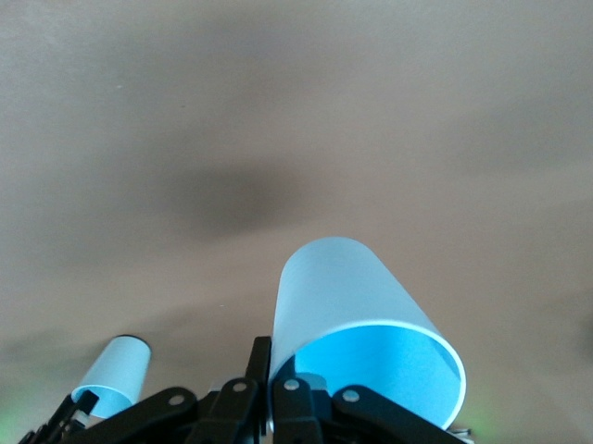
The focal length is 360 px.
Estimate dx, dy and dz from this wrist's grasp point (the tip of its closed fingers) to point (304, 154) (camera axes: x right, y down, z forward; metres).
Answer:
(0.016, -0.126, 0.182)

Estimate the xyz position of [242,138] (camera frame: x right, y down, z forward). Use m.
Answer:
(-0.053, -0.080, 0.338)

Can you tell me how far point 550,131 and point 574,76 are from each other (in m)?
0.048

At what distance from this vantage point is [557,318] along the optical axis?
1.502 feet

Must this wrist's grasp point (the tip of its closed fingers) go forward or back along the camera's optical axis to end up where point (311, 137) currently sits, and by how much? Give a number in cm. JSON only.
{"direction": "forward", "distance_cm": 17.1}

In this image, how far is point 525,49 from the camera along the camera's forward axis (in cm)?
28.7

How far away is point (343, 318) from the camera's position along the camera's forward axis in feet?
0.385

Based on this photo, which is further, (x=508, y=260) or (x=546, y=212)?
(x=508, y=260)

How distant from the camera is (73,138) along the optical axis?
34.4cm

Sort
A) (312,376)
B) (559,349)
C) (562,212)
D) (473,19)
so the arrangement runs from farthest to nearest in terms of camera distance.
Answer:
1. (559,349)
2. (562,212)
3. (473,19)
4. (312,376)

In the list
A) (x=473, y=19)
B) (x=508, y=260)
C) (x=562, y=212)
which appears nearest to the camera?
(x=473, y=19)

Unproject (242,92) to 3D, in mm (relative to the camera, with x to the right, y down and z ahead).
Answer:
(-50, -116, 314)

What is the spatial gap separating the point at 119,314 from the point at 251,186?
10.90 inches

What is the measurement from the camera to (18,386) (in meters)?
0.585

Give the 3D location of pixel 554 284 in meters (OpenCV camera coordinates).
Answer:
(0.307, 0.073, 0.426)

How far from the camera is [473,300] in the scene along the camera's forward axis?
17.49 inches

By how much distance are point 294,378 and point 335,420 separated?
0.019 metres

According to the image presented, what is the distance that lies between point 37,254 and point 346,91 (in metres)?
0.406

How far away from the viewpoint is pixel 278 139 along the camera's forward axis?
1.107 ft

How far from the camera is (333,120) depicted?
326 millimetres

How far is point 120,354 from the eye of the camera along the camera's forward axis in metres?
0.472

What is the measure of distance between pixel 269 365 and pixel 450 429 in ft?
2.084

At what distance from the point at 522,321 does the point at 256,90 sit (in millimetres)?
437

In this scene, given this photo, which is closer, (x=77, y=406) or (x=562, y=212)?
(x=562, y=212)

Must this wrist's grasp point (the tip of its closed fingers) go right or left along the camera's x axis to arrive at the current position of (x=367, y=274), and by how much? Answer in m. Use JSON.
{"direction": "right", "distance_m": 0.040}

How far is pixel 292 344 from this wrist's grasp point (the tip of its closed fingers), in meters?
0.043

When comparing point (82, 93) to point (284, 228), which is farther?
point (284, 228)
